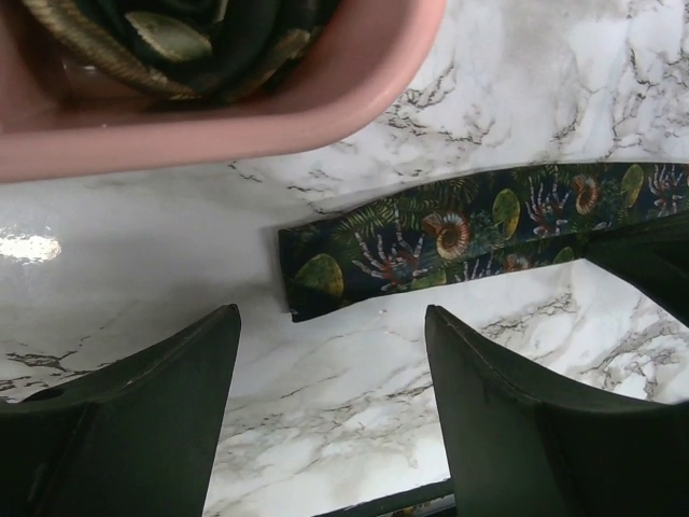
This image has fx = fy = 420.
Is the pink tray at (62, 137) less than 16 centimetres away from the gripper tips or not? Yes or no?
Answer: Yes.
